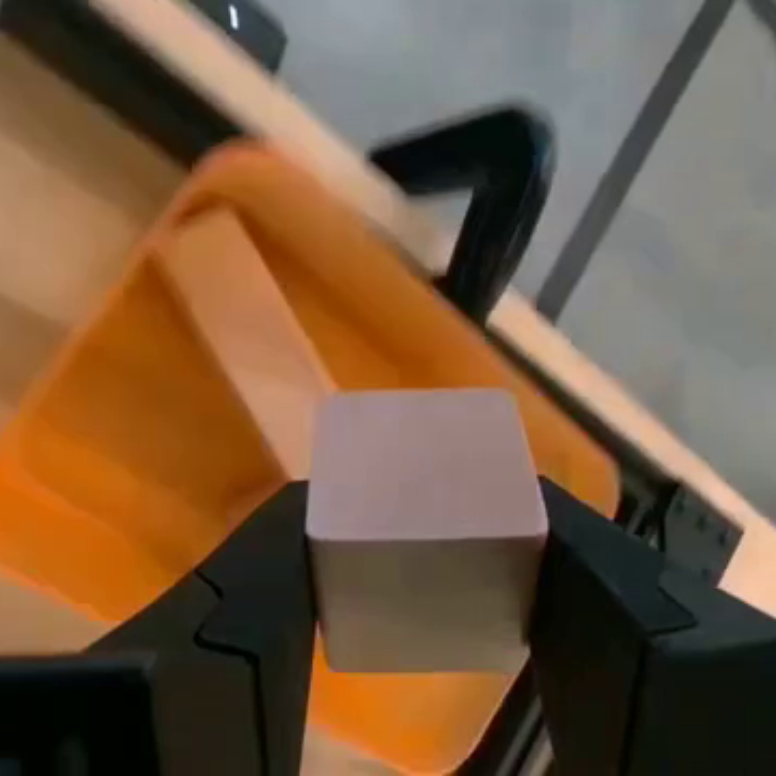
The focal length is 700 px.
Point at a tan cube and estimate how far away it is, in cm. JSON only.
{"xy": [421, 529], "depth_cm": 9.0}
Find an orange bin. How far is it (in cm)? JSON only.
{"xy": [182, 475], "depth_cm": 25.2}
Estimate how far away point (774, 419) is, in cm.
180.7
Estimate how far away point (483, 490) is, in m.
0.09
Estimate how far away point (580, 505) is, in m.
0.09
